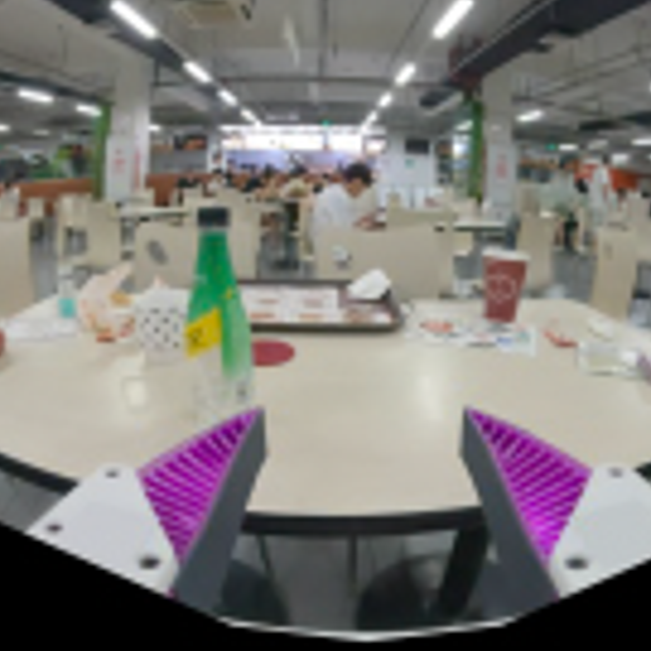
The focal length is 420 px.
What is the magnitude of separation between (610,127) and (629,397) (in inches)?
329.90

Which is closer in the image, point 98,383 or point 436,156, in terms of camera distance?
point 98,383

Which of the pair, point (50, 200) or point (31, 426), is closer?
point (31, 426)

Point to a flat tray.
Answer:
(315, 311)

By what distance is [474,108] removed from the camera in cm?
631.5

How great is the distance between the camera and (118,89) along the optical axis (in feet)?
17.801

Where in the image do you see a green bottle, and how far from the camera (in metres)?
(219, 306), 0.382 metres

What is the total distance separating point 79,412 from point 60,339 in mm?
242

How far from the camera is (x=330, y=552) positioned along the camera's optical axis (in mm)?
1188

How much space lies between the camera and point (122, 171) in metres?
5.613

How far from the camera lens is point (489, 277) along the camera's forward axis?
71.9 cm

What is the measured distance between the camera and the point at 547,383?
48.6 centimetres

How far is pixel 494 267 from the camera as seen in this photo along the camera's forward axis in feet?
2.315

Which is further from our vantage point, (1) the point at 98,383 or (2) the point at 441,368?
(2) the point at 441,368

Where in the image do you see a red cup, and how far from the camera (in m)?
(503, 286), 0.707 m

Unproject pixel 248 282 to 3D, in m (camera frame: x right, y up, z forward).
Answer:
(-0.178, 0.095, 0.953)

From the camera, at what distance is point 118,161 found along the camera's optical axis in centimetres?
558.8

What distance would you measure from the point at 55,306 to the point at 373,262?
792 millimetres

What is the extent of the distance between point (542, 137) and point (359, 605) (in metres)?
8.172

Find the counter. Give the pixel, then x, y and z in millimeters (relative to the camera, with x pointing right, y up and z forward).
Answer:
(359, 421), at (33, -100, 427)

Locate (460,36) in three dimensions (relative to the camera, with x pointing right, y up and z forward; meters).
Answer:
(1.980, 4.319, 5.020)
